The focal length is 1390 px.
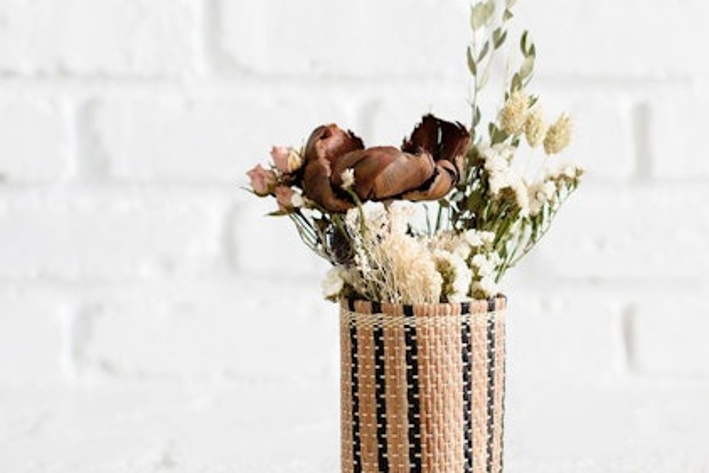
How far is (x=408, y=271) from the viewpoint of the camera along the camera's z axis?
0.77 meters

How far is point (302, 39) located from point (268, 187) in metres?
0.42

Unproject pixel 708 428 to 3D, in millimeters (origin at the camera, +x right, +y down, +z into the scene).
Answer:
(265, 144, 1030)

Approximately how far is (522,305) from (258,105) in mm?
284

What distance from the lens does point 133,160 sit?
1194mm

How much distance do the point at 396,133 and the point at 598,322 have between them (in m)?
0.24

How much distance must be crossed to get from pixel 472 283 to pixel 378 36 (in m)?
0.44

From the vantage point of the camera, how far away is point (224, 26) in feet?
3.90

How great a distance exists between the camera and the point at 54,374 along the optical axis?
1213 mm

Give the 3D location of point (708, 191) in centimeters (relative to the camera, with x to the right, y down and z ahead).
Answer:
(30, -4, 118)

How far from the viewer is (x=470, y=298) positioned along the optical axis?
0.80 m

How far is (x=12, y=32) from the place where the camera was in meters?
1.20

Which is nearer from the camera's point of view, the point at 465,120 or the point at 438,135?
the point at 438,135

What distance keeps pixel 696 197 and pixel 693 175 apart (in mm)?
19

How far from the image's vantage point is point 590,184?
3.87ft

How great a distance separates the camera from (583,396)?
116 centimetres

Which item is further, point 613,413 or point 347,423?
point 613,413

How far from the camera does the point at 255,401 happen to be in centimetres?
116

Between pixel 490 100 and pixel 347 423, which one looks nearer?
pixel 347 423

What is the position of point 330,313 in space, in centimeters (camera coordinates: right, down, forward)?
(-2, 7, 120)

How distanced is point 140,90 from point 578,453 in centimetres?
50
